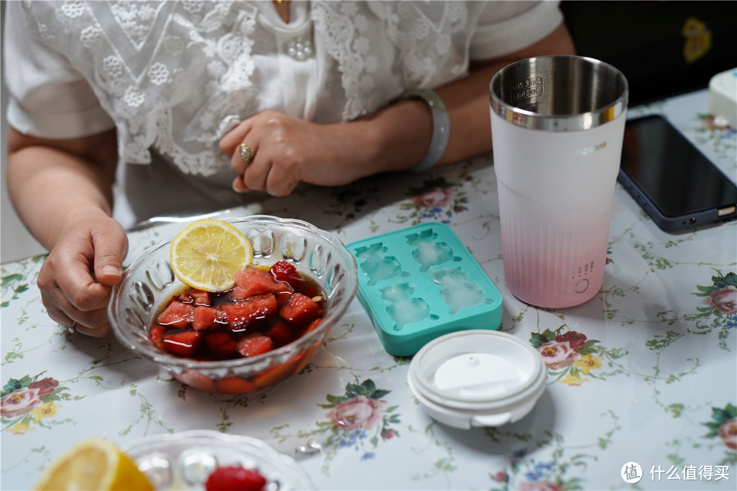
In actual size, the bigger of the portable blender cup and the white lid is the portable blender cup.
The real width of the portable blender cup is roughly 7.9 centimeters.
The teal ice cube tray located at column 422, row 286 is roughly 9.9 centimeters across.
To grasp the lemon slice located at column 209, row 255, the gripper must open about 6.0 centimeters.
In this image, the depth of the white lid is roughly 62.9 centimeters.
